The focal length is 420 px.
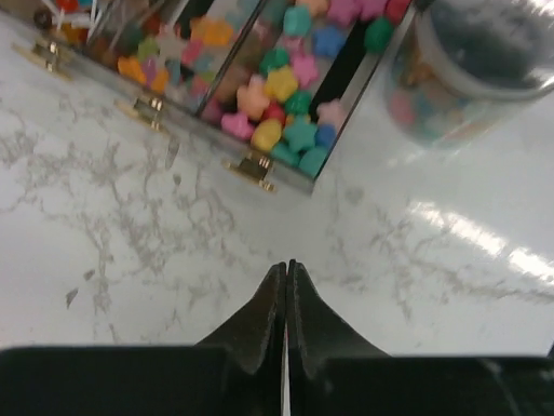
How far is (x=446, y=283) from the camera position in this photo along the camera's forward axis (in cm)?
28.8

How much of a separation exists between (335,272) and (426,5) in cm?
17.2

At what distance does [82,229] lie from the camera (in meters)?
0.308

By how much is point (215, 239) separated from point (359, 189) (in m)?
0.108

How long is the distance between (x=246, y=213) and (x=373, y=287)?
0.103 meters

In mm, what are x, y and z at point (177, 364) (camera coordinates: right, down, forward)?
(-8, 12, 34)

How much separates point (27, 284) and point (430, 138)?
0.303 m

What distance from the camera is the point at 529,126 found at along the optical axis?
0.298 m

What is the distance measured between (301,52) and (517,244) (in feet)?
0.666

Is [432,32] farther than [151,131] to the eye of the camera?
No

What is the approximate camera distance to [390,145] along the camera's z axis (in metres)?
0.302

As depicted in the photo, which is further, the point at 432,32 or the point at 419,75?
the point at 419,75

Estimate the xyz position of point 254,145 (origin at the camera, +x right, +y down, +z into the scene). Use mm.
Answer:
(-14, -40, 271)

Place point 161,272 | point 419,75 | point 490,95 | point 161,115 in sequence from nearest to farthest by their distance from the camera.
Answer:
point 490,95 < point 419,75 < point 161,115 < point 161,272

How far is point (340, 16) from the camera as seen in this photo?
0.299 metres

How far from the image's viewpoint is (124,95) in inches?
12.20

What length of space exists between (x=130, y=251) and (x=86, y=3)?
179 millimetres

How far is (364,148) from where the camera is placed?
30.3 centimetres

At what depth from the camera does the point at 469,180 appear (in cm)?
29.6

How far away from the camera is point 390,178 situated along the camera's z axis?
0.299 m

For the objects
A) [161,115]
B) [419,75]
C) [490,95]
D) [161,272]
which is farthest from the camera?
[161,272]

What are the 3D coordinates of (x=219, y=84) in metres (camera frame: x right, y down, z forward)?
(-0.037, -0.080, 0.278)

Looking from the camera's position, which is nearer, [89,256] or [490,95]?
[490,95]
